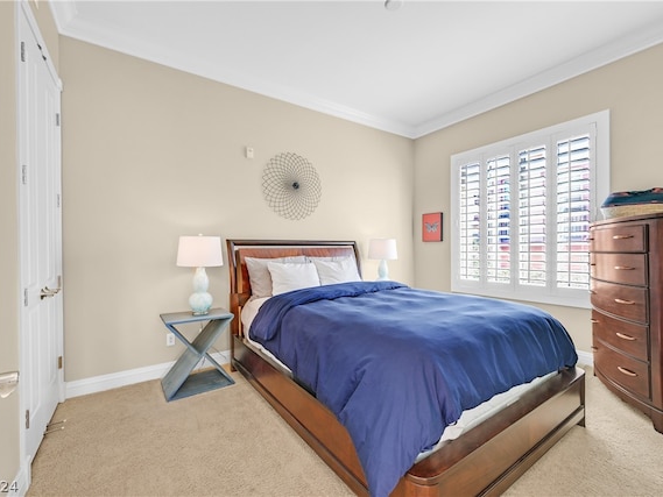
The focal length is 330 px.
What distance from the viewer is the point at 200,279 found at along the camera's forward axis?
2.77 m

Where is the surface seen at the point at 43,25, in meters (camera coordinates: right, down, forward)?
(-1.83, -1.42, 2.01)

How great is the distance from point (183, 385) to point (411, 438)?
2.09 meters

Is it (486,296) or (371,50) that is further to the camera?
(486,296)

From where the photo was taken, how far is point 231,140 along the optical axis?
325cm

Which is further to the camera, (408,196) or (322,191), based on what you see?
(408,196)

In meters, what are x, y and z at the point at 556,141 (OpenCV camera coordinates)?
(2.23, -1.07, 3.38)

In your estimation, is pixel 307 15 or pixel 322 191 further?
pixel 322 191

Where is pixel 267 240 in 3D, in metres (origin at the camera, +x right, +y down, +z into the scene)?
(-0.69, -0.09, 3.48)

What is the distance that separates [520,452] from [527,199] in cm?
269

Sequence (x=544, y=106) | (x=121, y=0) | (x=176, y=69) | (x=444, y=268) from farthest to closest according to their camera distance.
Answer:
1. (x=444, y=268)
2. (x=544, y=106)
3. (x=176, y=69)
4. (x=121, y=0)

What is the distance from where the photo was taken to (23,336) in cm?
155

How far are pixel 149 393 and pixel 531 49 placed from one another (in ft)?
14.4

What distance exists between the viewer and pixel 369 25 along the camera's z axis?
2.64 m

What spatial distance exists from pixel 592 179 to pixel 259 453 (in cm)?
357

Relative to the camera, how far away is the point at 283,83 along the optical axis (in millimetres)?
3481

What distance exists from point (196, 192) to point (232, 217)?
414 millimetres

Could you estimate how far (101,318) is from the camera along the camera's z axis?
8.46 feet

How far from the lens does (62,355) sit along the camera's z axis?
2373mm

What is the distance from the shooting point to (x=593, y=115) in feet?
10.3

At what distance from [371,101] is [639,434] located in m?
3.74

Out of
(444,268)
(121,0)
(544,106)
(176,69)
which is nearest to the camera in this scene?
(121,0)

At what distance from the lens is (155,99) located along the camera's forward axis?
9.31 ft
